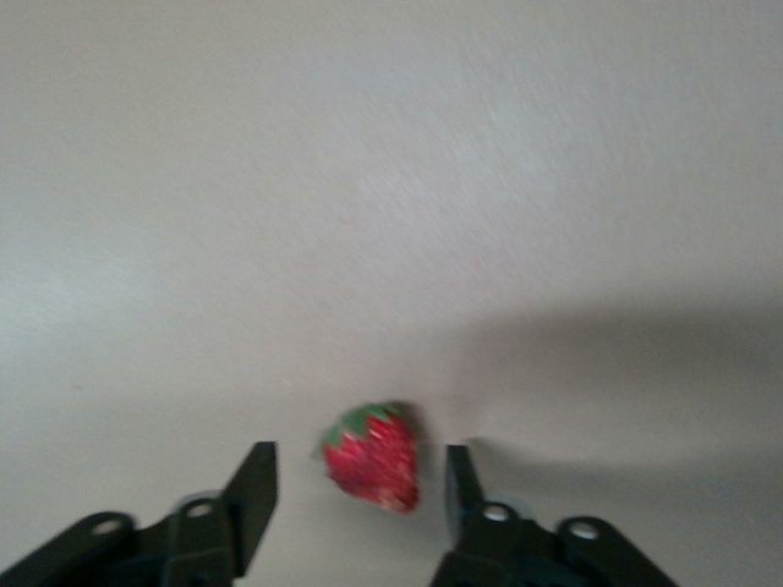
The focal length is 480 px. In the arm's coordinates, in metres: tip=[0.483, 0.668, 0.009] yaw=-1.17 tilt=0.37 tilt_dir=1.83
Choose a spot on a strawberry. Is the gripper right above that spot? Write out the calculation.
Strawberry: at (368, 453)
Spot straight below the gripper: (367, 463)
Gap right in the picture ≈ 0.000 m
Gap up in the picture ≈ 0.003 m
Picture right, in the arm's axes = (cos(yaw), sin(yaw)) = (cos(-1.17), sin(-1.17)) = (0.390, -0.921)
Picture up, in the arm's axes = (-sin(yaw), cos(yaw)) = (0.921, 0.390)
Move = gap right × picture right + gap up × picture up = 0.000 × (0.390, -0.921) + 0.003 × (0.921, 0.390) = (0.003, 0.001) m
Goal = tip + move = (0.483, 0.668) + (0.003, 0.001) = (0.486, 0.669) m
Distance to move = √(0.003² + 0.001²) = 0.003 m
Lined up (within 0.02 m)? 0.003 < 0.02, so yes
